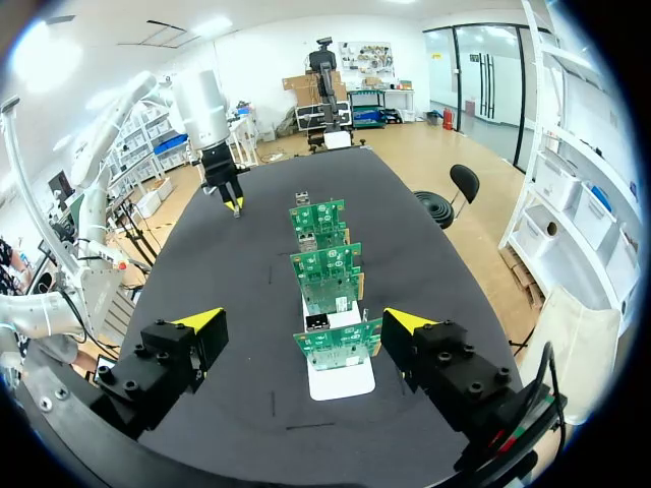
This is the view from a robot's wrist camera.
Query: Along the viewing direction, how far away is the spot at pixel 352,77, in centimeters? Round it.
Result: Approximately 296 centimeters.
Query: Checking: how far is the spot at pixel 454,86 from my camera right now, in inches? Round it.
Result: Around 104 inches.
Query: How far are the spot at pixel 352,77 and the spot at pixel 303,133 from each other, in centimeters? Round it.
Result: About 141 centimeters apart.
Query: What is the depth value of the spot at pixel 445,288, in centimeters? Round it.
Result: I'd say 29 centimeters.
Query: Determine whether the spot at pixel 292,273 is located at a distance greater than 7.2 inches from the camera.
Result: Yes.
